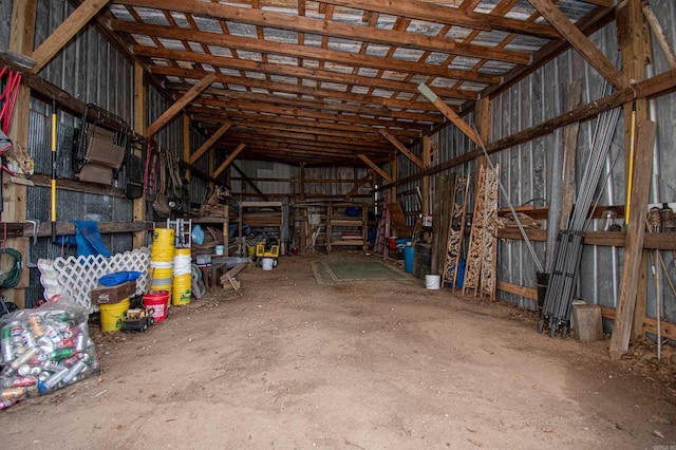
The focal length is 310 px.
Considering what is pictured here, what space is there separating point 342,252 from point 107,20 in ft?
31.5

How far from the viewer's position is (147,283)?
5.00m

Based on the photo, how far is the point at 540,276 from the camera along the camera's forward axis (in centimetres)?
439

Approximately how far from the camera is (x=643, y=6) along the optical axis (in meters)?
3.37

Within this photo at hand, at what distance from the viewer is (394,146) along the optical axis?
10.1 m

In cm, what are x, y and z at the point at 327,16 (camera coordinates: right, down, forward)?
(-14, -281, 424)

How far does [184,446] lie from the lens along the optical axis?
5.93 ft

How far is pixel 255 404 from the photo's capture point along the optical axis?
2.24 meters

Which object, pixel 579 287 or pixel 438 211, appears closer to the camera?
pixel 579 287

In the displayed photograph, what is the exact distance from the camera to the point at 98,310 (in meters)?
4.01

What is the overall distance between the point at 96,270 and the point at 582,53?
21.7 ft

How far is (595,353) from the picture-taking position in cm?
324

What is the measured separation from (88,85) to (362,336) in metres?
4.89

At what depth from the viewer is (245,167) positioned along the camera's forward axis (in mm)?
14148

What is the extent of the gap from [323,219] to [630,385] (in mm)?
11000

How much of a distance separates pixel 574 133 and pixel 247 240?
10.0 meters

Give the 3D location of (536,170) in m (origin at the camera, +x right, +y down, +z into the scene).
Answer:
(3.09, -0.85, 4.91)

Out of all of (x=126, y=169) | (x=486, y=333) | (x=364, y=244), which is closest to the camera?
(x=486, y=333)

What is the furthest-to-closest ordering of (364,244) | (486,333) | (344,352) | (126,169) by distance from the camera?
(364,244)
(126,169)
(486,333)
(344,352)

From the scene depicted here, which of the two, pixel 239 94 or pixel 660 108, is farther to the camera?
pixel 239 94

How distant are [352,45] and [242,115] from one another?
4.43 metres

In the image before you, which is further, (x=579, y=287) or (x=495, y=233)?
(x=495, y=233)

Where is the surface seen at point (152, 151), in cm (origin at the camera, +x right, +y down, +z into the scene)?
(-357, -141, 606)
